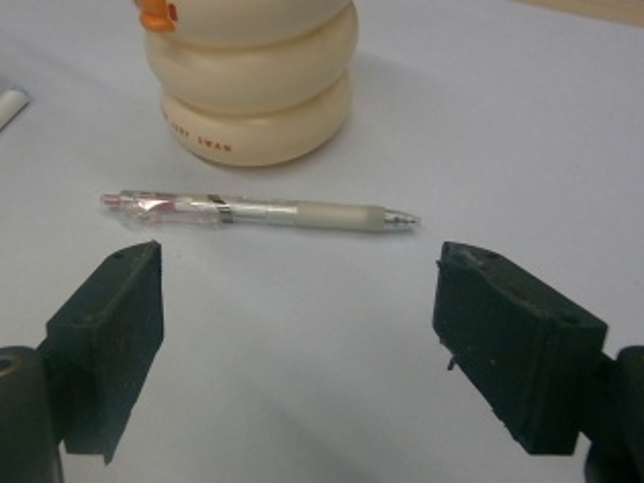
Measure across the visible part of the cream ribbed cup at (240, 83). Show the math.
Real size ≈ 9.1 cm
Endpoints: (160, 83), (350, 83)
Size in the image = 350 - 160 = 190 px
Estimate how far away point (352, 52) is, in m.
0.20
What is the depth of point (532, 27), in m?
0.29
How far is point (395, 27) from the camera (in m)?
0.30
